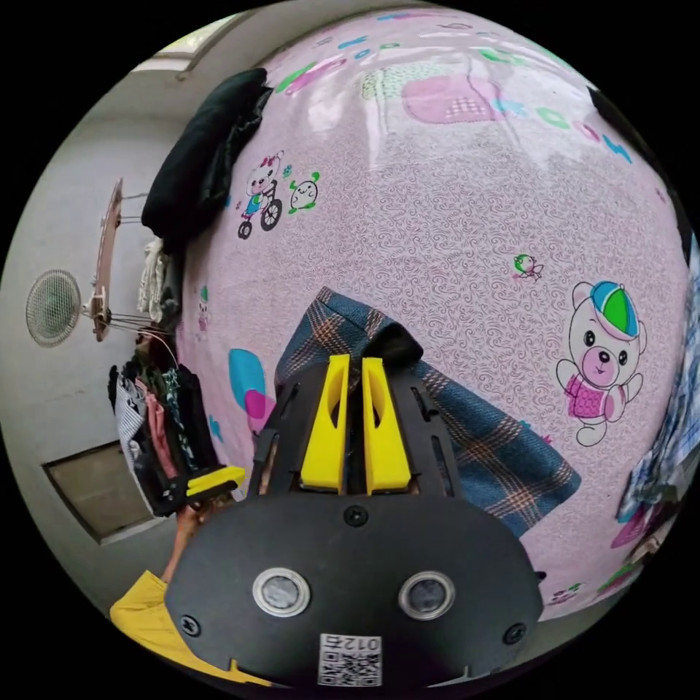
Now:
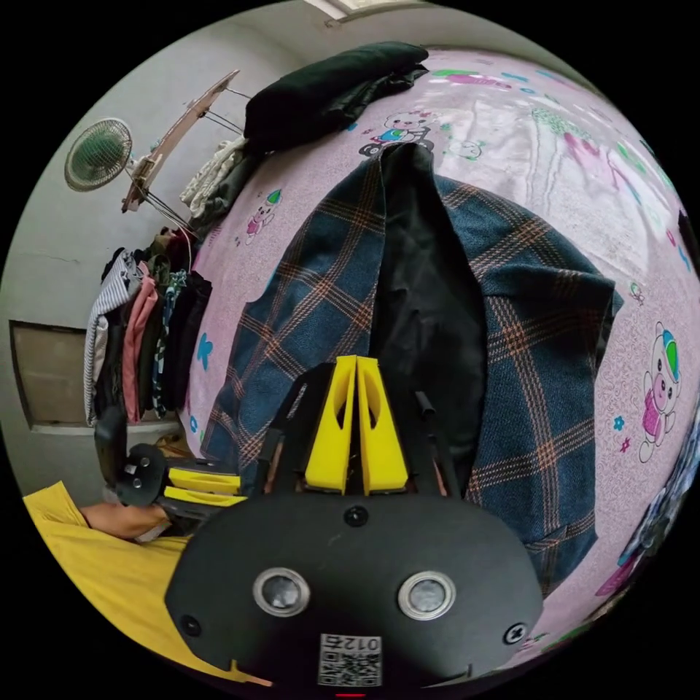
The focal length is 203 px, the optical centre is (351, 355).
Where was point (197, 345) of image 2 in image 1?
[210, 426]
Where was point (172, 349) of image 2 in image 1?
[192, 437]
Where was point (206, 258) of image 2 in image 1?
[184, 352]
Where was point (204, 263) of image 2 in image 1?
[184, 357]
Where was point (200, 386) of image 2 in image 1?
[224, 455]
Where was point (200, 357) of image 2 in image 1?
[215, 434]
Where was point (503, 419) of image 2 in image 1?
hidden
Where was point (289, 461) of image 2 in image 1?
on the gripper
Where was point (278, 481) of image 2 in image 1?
on the gripper
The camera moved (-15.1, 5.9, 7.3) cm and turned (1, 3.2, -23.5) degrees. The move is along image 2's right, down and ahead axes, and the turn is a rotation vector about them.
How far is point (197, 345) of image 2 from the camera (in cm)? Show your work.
Same point in image 1: (210, 426)
Lens distortion: too large to triangulate
Depth by eye: about 48.7 cm
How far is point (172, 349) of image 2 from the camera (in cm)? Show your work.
Same point in image 1: (192, 437)
Lens distortion: too large to triangulate
Depth by eye: about 43.8 cm
